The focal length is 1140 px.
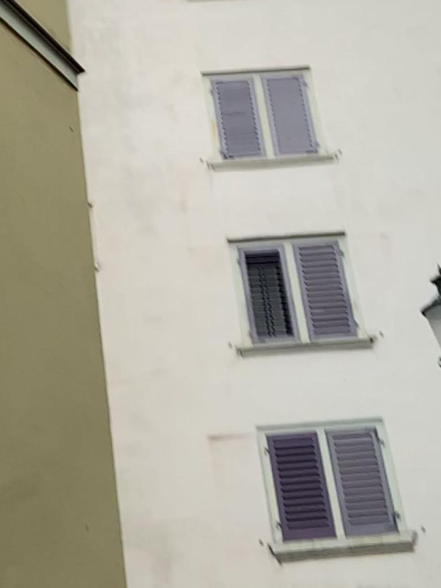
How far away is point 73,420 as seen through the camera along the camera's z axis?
180 inches

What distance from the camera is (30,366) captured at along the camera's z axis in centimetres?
435

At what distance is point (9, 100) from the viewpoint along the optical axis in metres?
4.78

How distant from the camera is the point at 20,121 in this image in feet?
15.8
